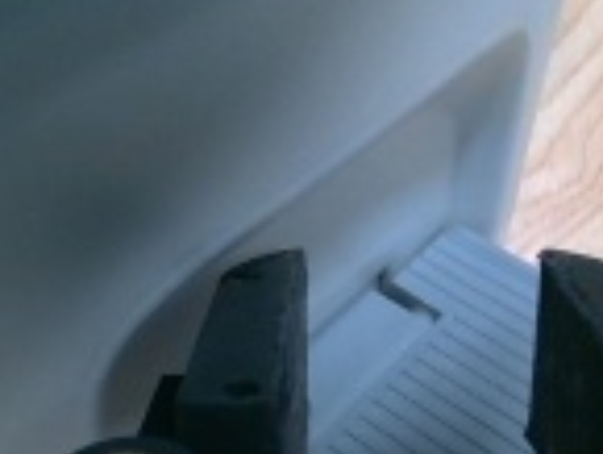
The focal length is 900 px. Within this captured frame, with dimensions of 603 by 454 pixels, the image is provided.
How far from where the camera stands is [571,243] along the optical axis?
0.601 feet

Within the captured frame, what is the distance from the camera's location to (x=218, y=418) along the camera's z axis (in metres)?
0.072

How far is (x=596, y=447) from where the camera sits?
0.079 metres

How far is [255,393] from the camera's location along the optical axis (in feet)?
0.245

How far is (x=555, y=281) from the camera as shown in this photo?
0.091 metres

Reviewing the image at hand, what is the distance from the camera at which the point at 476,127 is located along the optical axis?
0.122m

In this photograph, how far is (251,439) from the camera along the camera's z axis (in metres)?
0.072

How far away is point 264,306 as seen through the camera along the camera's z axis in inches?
3.42
